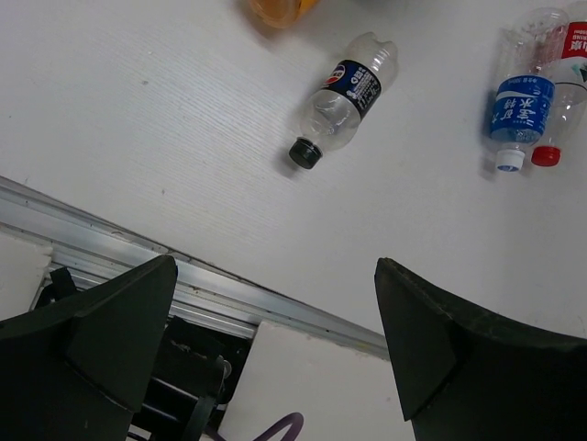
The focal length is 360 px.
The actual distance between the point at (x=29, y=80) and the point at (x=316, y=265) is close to 12.7 in.
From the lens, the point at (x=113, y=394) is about 3.9 in away.
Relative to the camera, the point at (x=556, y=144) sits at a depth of 19.0 in.
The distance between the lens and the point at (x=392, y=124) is 17.3 in.
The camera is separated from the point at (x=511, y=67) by 20.0 in.
